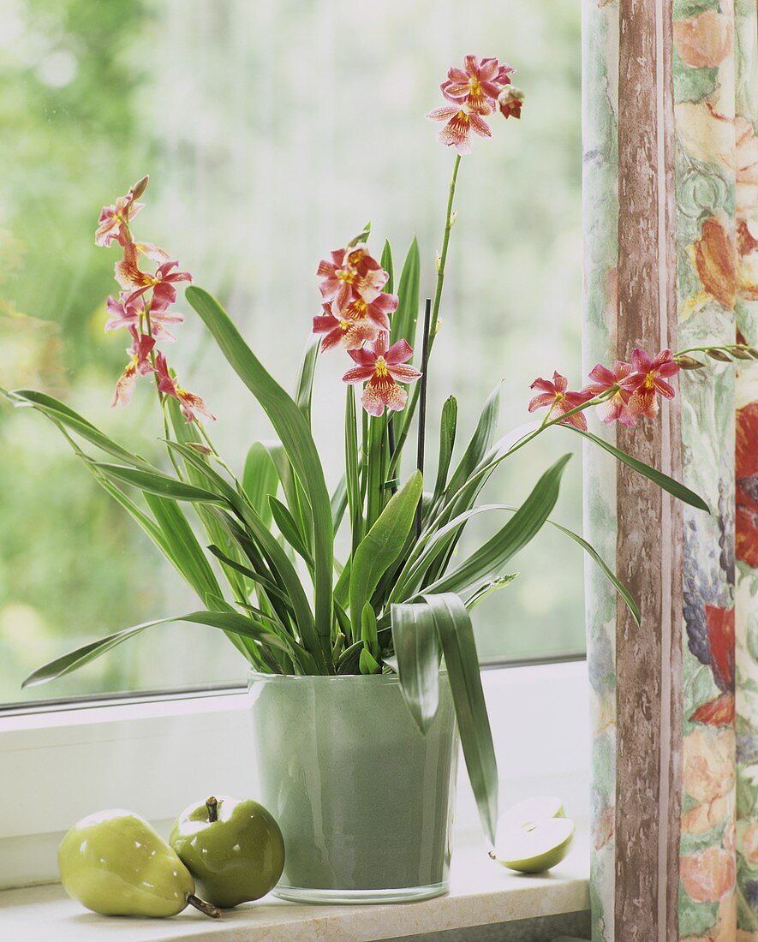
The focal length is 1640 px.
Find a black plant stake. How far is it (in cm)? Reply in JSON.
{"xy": [422, 408], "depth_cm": 112.4}
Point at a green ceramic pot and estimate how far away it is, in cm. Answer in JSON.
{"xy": [356, 787], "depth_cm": 108.7}
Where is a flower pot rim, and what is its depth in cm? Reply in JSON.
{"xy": [329, 678], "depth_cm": 109.2}
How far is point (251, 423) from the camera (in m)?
1.330
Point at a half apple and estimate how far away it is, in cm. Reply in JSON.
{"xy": [533, 835], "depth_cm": 124.2}
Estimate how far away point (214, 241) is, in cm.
132.3
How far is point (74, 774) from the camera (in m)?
1.227
